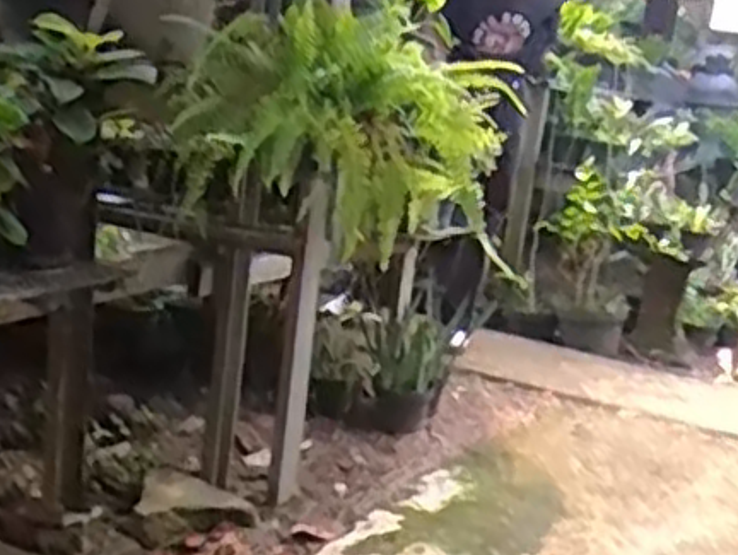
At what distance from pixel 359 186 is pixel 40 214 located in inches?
21.24

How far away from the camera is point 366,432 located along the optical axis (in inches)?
109.70

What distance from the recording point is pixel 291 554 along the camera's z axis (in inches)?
85.32

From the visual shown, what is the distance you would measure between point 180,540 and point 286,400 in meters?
0.48

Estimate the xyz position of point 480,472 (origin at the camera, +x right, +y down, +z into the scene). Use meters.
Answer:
(0.280, 0.487, 2.608)

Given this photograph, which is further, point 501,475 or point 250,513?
point 501,475

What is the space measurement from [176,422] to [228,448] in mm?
173

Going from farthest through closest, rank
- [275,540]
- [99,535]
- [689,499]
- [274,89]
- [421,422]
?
[421,422]
[689,499]
[275,540]
[99,535]
[274,89]

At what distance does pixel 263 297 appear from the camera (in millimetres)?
2507

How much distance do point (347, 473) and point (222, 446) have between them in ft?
1.07

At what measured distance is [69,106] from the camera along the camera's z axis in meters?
1.73

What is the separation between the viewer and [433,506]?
7.836ft

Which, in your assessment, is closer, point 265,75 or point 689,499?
point 265,75

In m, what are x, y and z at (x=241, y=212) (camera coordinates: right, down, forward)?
(-0.262, -0.134, 2.151)

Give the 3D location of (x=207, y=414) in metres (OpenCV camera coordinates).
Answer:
(-0.407, 0.345, 2.647)

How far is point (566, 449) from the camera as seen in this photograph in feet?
9.24

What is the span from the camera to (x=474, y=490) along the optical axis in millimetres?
2486

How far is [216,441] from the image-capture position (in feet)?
8.62

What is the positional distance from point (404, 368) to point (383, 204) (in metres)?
1.22

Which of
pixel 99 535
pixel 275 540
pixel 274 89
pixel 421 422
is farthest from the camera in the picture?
pixel 421 422

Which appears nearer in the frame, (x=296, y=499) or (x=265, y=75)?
(x=265, y=75)

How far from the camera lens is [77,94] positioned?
69.04 inches

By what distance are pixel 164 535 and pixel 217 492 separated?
311 millimetres
